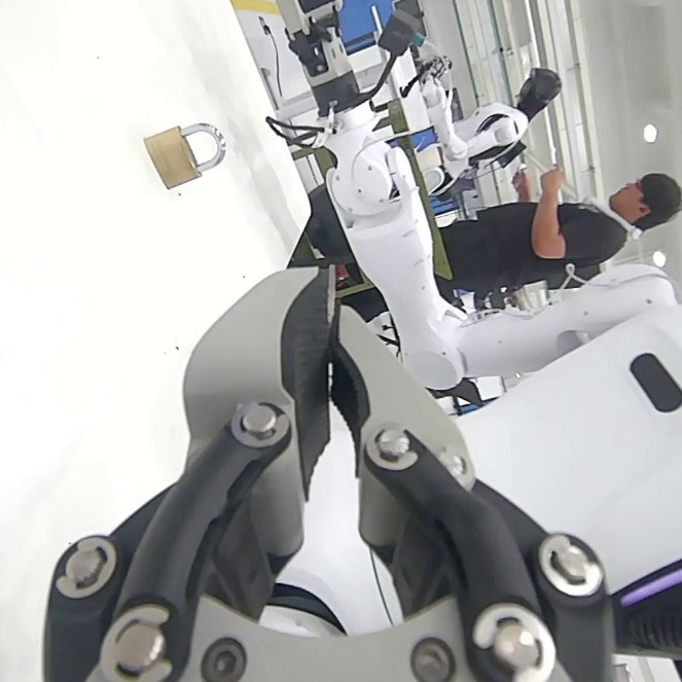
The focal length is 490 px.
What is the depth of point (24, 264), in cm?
25.5
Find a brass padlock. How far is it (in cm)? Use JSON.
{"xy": [177, 166], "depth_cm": 41.4}
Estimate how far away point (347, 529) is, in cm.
43.5
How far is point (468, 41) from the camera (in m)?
5.271
